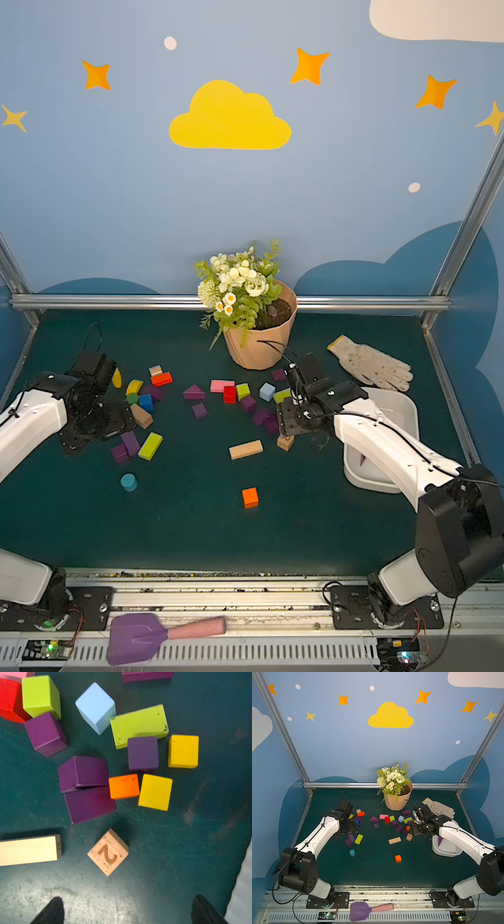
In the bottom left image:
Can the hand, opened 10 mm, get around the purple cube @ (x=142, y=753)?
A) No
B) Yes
A)
